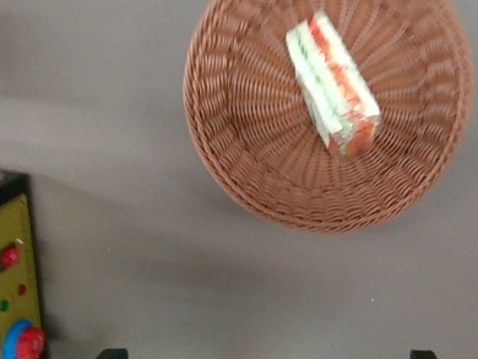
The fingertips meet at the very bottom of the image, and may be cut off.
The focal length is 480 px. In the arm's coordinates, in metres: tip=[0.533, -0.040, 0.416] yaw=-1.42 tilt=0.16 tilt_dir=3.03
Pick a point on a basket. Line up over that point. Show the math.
Basket: at (257, 140)
Spot straight below the gripper: (310, 140)
Gap right in the image ~ -0.060 m
Gap up in the image ~ -0.001 m
Image right, in the arm's axes = (cos(yaw), sin(yaw)) = (cos(-1.42), sin(-1.42)) = (0.150, -0.989)
Image up, in the arm's axes = (-sin(yaw), cos(yaw)) = (0.989, 0.150)
Move = gap right * image right + gap up * image up = -0.060 * (0.150, -0.989) + (-0.001) * (0.989, 0.150) = (-0.010, 0.059) m
New position = tip + move = (0.533, -0.040) + (-0.010, 0.059) = (0.523, 0.019) m
Length of the move = sqrt((-0.010)**2 + 0.059**2) = 0.060 m
Lined up to begin with (within 0.02 m)? 0.060 >= 0.02, so no
